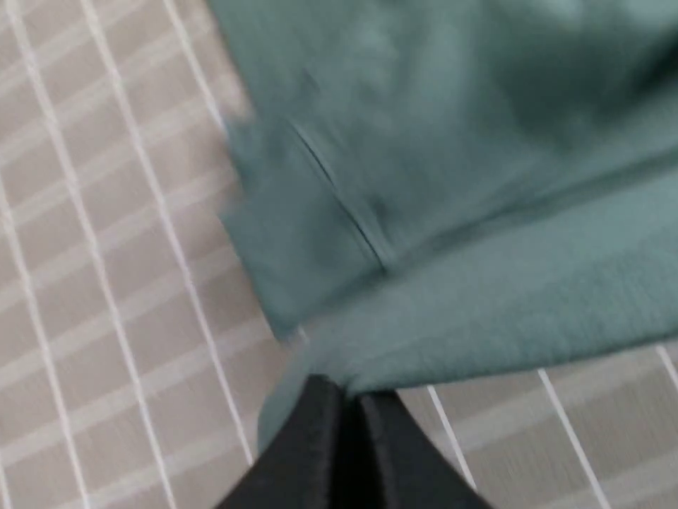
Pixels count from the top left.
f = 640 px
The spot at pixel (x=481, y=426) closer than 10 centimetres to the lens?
no
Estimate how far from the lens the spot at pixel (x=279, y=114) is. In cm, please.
34.0
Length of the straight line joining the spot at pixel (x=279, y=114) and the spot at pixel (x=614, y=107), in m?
0.164
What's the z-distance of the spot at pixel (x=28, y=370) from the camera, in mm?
358
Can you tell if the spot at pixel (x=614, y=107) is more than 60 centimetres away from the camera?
no
